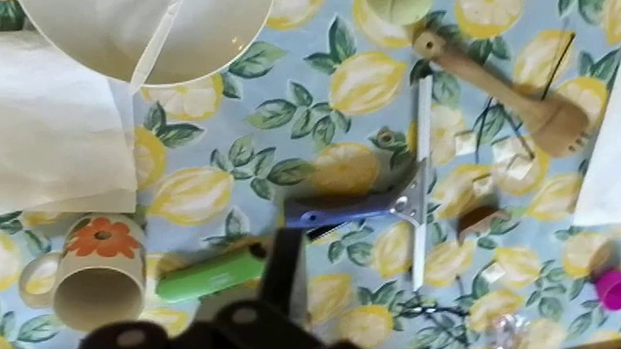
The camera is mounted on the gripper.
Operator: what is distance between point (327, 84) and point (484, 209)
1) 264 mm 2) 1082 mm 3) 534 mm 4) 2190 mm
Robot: 1
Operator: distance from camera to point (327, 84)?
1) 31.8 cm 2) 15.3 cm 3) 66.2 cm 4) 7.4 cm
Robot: 3
